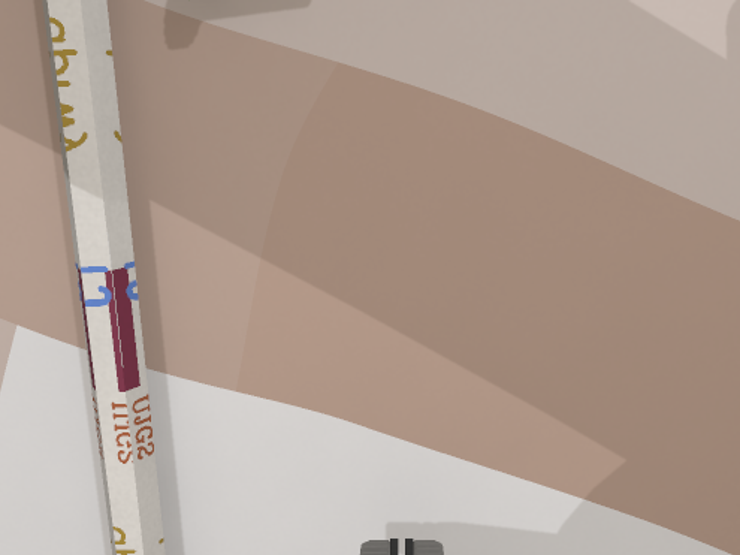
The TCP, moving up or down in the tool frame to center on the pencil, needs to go 3.4 centimetres up.
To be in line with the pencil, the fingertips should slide 4.3 centimetres to the left.
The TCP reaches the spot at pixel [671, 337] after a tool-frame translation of 4.1 centimetres to the right, 3.4 centimetres up and 0.7 centimetres forward.
